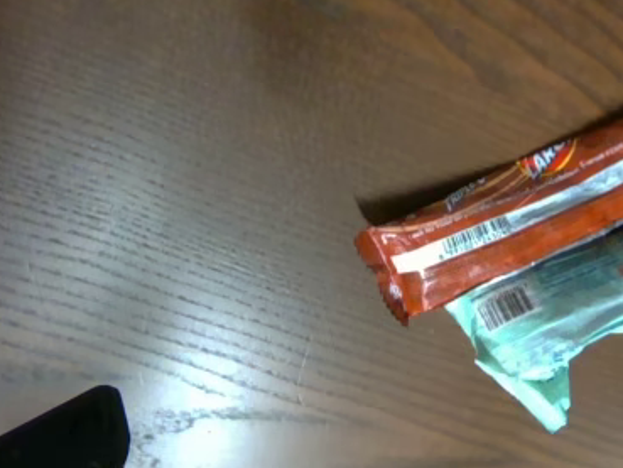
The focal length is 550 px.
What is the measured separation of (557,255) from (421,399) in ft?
0.342

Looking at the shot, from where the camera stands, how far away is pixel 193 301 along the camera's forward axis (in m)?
0.254

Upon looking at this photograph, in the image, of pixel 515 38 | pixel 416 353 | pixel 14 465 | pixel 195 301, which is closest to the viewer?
pixel 14 465

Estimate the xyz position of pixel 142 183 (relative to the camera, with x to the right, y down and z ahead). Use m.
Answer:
(-0.068, -0.021, 0.235)

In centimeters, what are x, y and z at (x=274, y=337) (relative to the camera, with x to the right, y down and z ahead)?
(-1.6, 4.8, 26.4)

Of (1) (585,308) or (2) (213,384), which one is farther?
(2) (213,384)

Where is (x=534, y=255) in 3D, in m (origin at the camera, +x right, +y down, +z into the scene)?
(0.098, 0.010, 0.231)

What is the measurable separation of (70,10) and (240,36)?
61mm

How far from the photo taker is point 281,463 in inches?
11.39

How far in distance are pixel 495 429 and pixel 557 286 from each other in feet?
0.348

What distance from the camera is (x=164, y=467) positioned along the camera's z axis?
11.11 inches

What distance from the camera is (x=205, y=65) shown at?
22.1 centimetres

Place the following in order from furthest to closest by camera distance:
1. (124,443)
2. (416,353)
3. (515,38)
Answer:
(416,353)
(515,38)
(124,443)

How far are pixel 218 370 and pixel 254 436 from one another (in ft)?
0.139

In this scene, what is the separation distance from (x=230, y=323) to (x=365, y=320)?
63 millimetres

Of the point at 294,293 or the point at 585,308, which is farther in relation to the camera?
the point at 294,293

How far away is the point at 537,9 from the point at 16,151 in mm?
220

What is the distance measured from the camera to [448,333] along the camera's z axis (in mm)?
273

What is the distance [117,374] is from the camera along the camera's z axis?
263 millimetres

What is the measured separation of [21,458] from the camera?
0.257ft

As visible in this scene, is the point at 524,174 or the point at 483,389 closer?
the point at 524,174

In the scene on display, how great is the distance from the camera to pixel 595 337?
8.81 inches

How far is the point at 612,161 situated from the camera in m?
0.228
